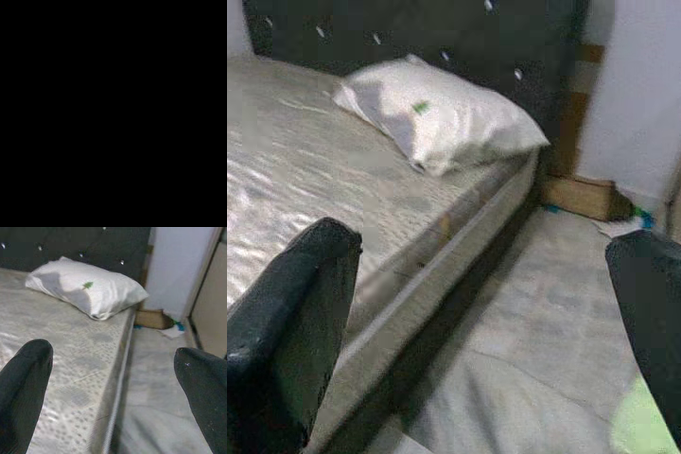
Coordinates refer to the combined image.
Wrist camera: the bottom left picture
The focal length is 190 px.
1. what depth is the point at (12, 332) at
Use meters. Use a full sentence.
From where the picture was taken, the point at (12, 332) is about 0.722m away.
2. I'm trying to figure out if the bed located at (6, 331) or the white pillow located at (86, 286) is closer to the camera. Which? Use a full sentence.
Of the bed located at (6, 331) and the white pillow located at (86, 286), the shallower in depth is the bed.
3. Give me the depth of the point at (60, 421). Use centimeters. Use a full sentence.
The point at (60, 421) is at a depth of 45.8cm.
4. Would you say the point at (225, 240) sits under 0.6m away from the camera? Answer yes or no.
No.
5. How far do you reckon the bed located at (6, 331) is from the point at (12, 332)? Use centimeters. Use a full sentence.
The bed located at (6, 331) and the point at (12, 332) are 2.6cm apart.
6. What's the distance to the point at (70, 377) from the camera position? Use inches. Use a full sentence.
The point at (70, 377) has a depth from the camera of 22.7in.
